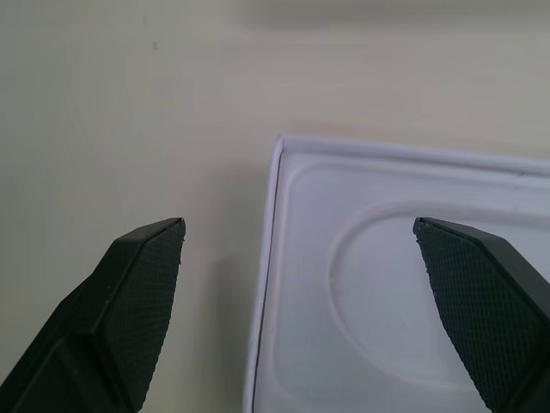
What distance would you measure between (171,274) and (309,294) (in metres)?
0.046

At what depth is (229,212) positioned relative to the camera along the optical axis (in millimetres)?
118

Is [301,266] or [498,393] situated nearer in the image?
[498,393]

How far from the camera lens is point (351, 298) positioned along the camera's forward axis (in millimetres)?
110

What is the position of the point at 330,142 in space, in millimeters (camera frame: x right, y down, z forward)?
(22, -24, 125)

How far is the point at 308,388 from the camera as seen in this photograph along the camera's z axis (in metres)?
0.099

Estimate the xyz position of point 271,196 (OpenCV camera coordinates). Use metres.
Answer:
(0.000, -0.003, 0.119)

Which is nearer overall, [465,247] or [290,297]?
[465,247]

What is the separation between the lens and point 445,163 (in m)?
0.125

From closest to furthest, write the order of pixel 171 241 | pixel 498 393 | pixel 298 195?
pixel 498 393
pixel 171 241
pixel 298 195

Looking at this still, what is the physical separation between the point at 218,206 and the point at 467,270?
3.05 inches

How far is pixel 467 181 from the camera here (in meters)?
0.125

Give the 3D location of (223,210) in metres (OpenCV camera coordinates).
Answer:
(-0.017, 0.001, 0.118)

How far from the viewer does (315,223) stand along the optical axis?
11.9 cm

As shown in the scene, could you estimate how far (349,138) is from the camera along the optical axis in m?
0.129

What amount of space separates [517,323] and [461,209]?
0.225 ft

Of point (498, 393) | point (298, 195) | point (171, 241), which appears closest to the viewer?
point (498, 393)

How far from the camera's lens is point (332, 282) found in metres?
0.112

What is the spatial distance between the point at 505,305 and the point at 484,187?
2.93 inches

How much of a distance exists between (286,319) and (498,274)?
0.061m

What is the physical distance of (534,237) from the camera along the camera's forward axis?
4.72 inches

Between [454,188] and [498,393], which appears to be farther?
[454,188]
